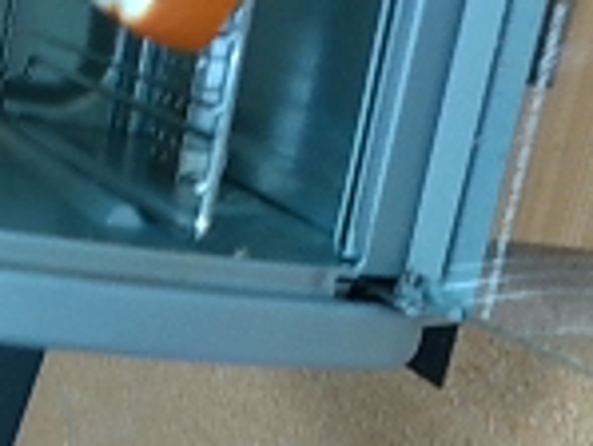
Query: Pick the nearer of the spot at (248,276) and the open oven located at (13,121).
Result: The spot at (248,276).
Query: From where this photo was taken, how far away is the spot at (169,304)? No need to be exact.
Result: 305 millimeters.
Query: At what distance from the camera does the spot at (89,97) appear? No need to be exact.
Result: 510 millimeters.
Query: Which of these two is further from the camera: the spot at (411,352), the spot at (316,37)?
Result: The spot at (316,37).
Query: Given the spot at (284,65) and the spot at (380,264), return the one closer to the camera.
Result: The spot at (380,264).
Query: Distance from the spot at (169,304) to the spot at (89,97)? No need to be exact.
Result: 225 millimeters.
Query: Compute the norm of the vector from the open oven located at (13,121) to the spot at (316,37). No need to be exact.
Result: 130 millimeters.
